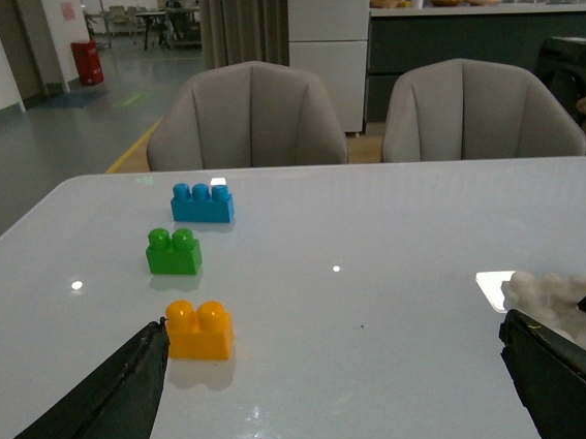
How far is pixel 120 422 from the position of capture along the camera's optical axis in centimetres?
7.5

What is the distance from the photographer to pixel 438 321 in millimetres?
461

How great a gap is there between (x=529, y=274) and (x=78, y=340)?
0.528m

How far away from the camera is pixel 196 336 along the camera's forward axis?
402 millimetres

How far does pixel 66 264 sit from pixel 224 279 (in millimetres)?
239

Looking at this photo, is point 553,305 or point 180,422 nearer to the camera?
point 180,422

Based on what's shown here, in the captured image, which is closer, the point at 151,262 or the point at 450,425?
the point at 450,425

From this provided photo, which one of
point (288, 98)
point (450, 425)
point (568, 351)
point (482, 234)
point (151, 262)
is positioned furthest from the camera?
point (288, 98)

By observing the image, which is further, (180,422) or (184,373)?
(184,373)

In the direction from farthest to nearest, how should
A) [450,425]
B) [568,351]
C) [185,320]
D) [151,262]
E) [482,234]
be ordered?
[482,234] > [151,262] > [185,320] > [450,425] > [568,351]

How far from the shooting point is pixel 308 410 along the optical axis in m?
0.366

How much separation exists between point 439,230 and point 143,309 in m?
0.446

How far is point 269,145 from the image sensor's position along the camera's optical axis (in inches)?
40.65

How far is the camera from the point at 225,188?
66.2cm

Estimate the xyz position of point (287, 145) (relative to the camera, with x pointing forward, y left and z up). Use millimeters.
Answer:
(1022, 13, 183)

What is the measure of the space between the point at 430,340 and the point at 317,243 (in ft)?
0.762

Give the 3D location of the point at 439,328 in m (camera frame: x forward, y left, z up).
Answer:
(0.449, -0.160, -0.120)

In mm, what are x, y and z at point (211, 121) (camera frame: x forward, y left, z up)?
(1025, 203, 243)

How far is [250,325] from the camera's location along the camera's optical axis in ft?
1.513

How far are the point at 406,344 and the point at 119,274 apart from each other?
38.3 centimetres

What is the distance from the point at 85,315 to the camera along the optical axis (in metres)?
0.486

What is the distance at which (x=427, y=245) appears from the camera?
1.992ft

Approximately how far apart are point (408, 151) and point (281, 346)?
0.711 meters
